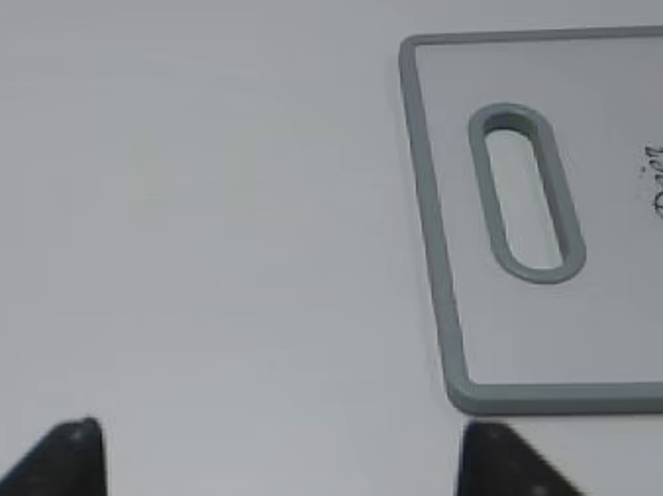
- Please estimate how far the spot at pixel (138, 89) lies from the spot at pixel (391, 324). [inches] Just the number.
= 7.7
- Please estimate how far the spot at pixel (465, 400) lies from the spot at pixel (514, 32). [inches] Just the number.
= 9.0
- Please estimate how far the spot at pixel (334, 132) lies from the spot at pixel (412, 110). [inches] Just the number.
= 1.6
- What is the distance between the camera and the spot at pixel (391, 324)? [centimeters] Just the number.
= 41.1
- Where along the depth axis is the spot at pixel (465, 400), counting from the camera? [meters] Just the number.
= 0.382
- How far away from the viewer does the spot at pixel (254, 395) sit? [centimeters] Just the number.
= 38.7
